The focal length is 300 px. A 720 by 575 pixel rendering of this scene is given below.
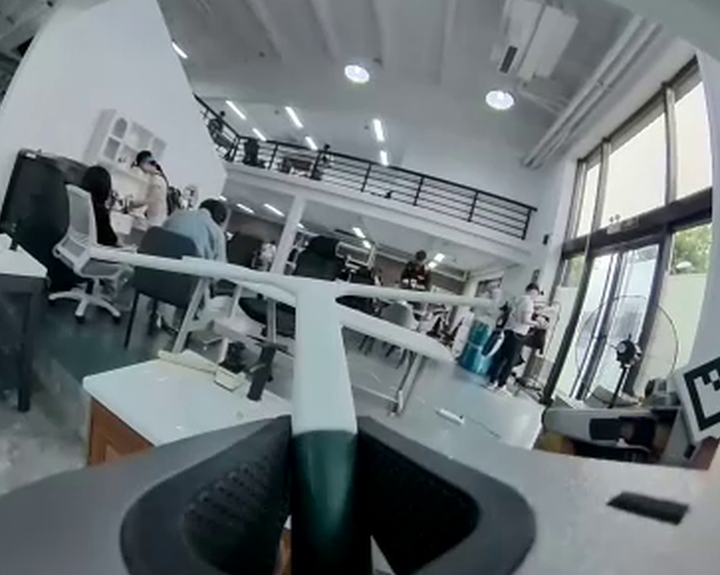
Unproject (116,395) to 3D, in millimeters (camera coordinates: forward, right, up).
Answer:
(522, -539, -255)

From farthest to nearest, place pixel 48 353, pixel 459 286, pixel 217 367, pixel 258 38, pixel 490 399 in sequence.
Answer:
pixel 459 286 → pixel 258 38 → pixel 490 399 → pixel 48 353 → pixel 217 367

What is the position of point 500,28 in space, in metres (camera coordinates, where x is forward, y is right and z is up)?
(3.503, 2.280, 3.857)

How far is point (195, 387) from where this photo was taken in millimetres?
722

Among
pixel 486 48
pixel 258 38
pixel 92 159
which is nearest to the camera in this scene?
pixel 92 159

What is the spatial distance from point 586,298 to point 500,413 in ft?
7.553

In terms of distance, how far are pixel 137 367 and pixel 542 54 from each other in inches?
234.29

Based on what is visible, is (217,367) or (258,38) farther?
(258,38)

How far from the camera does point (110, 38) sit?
1949mm

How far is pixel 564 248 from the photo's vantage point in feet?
16.283

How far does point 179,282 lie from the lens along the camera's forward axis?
1485mm

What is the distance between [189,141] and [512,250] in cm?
643.4

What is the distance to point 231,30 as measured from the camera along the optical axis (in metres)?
5.151

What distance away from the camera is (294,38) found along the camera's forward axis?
218.83 inches

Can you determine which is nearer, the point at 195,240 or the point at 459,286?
the point at 195,240

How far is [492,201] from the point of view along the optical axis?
6.321 meters

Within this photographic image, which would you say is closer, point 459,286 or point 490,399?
point 490,399

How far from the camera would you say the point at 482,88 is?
5.480 metres

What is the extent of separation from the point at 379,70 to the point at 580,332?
6648mm

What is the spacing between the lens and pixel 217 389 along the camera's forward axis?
2.510 ft

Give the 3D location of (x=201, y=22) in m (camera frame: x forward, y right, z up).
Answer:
(4.843, -3.481, 6.196)

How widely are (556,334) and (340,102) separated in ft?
21.892

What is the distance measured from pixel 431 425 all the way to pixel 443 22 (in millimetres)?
6402
